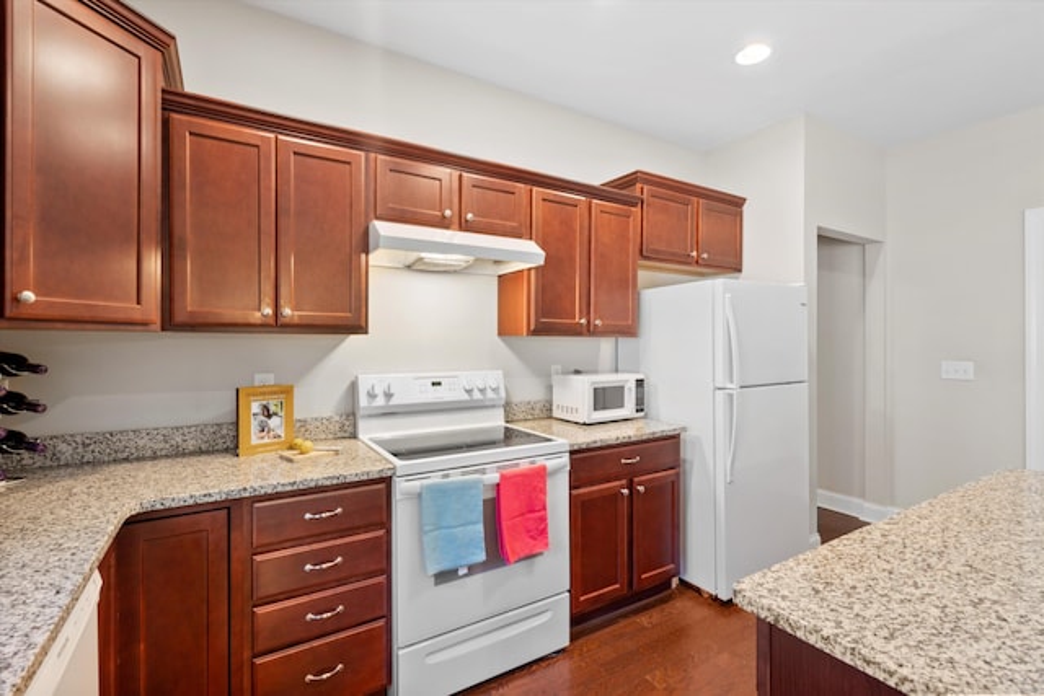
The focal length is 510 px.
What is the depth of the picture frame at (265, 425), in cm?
214.5
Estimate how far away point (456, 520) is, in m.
1.93
